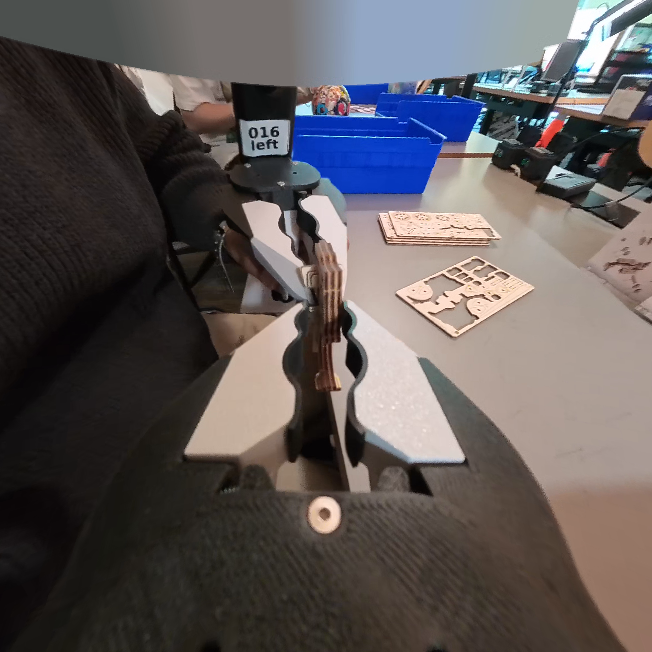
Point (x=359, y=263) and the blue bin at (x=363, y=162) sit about 26.4 cm from each other.
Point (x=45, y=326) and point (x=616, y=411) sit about 42.1 cm from each other.
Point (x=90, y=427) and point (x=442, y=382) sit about 22.8 cm from each other.
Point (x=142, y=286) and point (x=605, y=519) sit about 40.1 cm from each other.
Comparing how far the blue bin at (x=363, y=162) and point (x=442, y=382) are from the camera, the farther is the blue bin at (x=363, y=162).
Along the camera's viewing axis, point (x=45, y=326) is 14.9 cm out.
